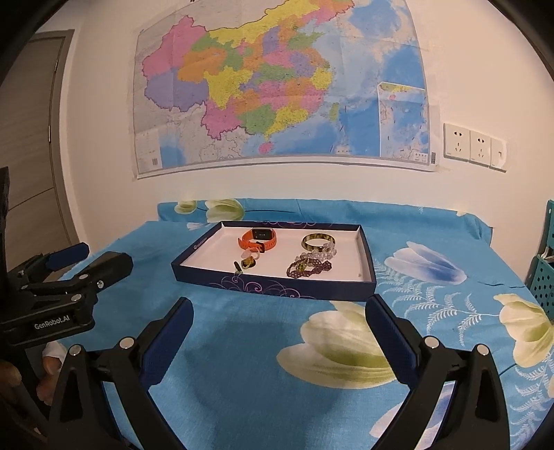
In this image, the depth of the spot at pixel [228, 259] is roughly 364 mm.
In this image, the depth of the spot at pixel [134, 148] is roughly 584 mm.
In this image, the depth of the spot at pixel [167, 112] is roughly 502 mm.
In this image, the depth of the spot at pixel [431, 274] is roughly 272 mm.
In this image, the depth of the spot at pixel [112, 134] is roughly 581 mm.
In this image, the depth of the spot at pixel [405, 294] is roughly 247 mm.
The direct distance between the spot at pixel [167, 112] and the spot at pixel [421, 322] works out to 771 mm.
